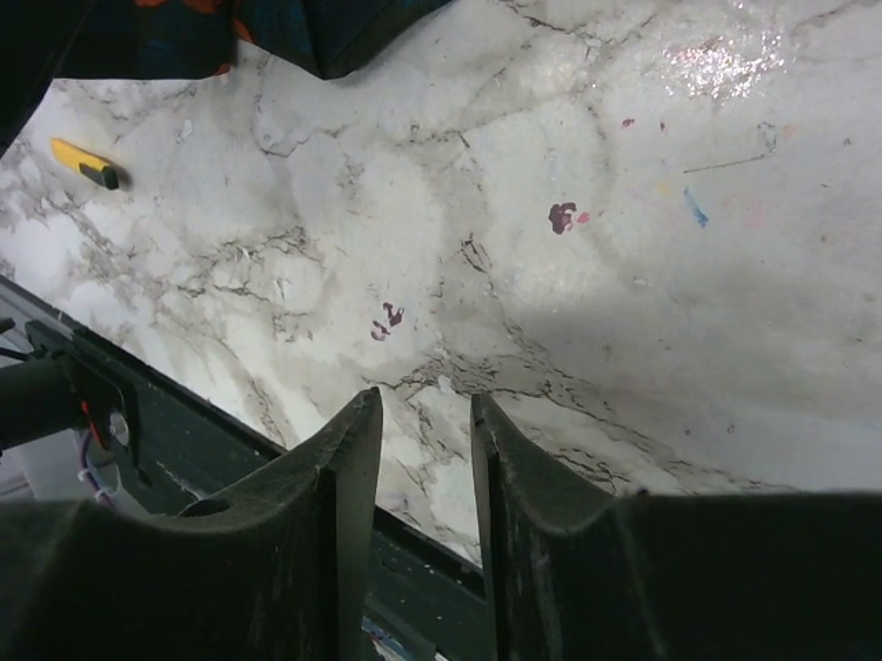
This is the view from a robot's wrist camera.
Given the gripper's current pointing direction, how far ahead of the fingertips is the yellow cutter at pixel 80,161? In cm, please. 21.2cm
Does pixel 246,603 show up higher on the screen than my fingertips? no
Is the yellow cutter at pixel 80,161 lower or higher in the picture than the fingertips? higher
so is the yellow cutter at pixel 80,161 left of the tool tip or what yes
